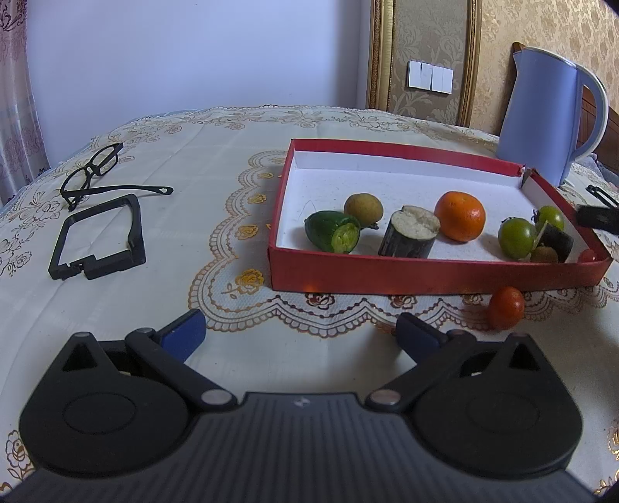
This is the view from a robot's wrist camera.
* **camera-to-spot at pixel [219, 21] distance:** 65.0 centimeters
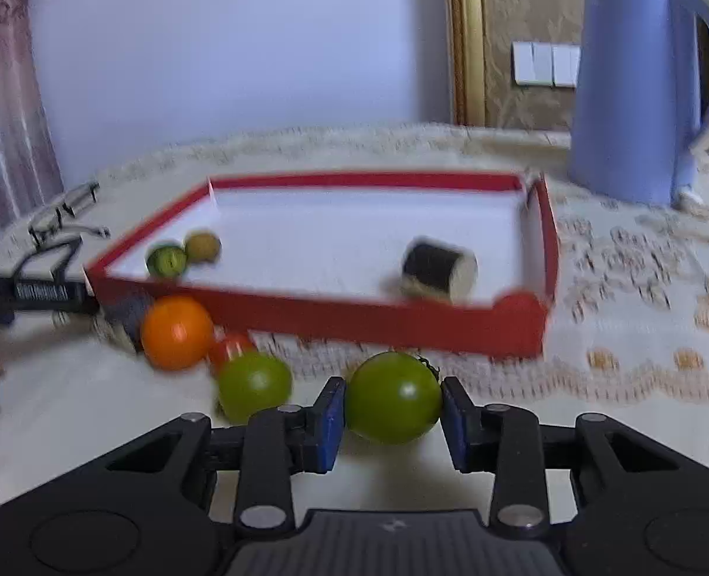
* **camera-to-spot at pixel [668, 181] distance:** 33.4 centimeters
